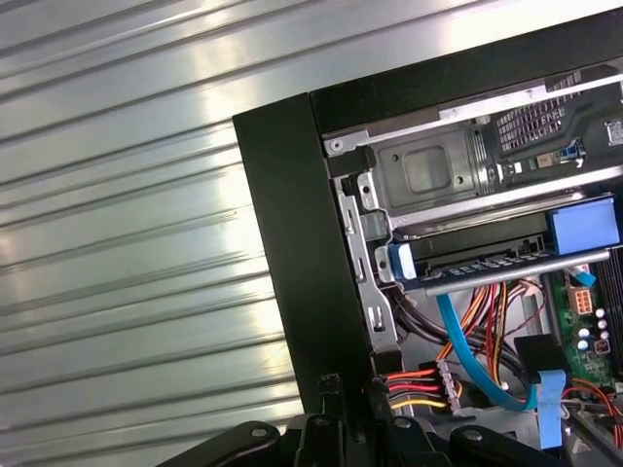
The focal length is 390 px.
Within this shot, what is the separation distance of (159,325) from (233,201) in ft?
0.467

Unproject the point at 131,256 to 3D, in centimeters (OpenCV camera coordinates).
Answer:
(-17.4, 1.8, 37.2)

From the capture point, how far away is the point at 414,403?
17.8 cm

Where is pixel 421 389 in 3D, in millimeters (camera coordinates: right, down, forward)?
(52, 71, 179)

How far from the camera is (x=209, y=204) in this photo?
0.361 m

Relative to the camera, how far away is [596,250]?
185mm

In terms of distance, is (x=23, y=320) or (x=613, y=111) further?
(x=23, y=320)

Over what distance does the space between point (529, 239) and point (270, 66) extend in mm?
264

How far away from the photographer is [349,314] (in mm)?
174

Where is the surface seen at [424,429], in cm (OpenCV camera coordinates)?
(3.3, 5.5, 11.0)

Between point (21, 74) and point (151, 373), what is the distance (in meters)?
0.315

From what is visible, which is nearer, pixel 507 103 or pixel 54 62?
pixel 507 103

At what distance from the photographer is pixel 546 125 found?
0.775ft

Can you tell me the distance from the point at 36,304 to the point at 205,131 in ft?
0.812

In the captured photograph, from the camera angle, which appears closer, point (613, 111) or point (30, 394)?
point (613, 111)

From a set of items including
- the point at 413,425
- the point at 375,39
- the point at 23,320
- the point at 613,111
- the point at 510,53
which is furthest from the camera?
the point at 23,320

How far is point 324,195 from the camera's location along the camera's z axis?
0.171 metres

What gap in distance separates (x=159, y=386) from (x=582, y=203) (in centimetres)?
38.1

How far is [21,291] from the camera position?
1.269 ft

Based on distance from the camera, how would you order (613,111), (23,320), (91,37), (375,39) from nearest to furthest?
(613,111) → (375,39) → (91,37) → (23,320)

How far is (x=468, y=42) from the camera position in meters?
0.326

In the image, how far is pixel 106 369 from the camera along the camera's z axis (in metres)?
0.384

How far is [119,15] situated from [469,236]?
36.7cm
